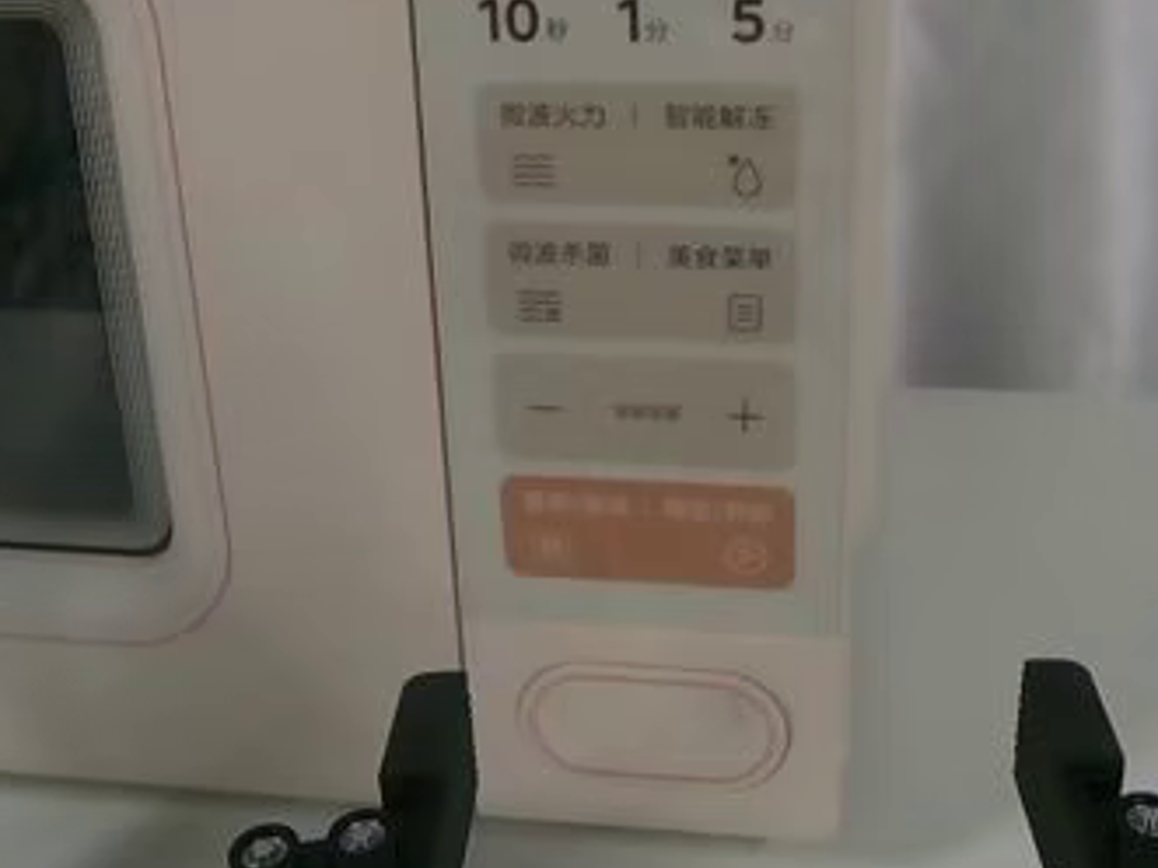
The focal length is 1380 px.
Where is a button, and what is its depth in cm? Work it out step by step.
Position in the image: (655, 719)
Endpoints: (521, 712), (790, 733)
Size in the image = √((790 - 521)² + (733 - 712)²) = 270 px
Physical size ≈ 5.8 cm
Distance from the camera = focal length × physical size / size in the image = 1380 × 5.8 / 270 = 29.6 cm
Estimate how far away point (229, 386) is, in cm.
28.1
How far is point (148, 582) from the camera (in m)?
0.301
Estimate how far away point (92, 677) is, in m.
0.311
